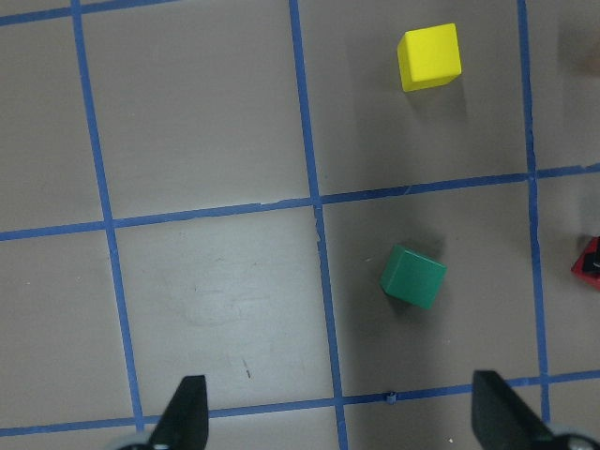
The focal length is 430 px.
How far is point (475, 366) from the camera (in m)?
0.513
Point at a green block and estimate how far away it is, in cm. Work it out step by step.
Position in the image: (411, 278)
Edges: (403, 300), (421, 255)
Size in the image = √((421 - 403)² + (300 - 255)²) = 48 px
Physical size ≈ 5.1 cm
Depth = focal length · physical size / size in the image = 430 · 5.1 / 48 = 45.7 cm
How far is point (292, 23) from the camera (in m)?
0.481
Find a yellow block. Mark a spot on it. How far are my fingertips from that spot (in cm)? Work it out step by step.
Where the fingertips would meet: pixel (336, 382), depth ≈ 16.0 cm
Yellow block: pixel (427, 51), depth ≈ 43.1 cm
Ahead = object depth - fingertip depth = 43.1 - 16.0 = 27.1 cm
Right of the fingertips ≈ 11.2 cm
Down from the fingertips ≈ -23.2 cm
Distance = √(ahead² + right² + down²) = √(27.1² + 11.2² + (-23.2)²) = 37.4 cm
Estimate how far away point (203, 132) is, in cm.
49.4
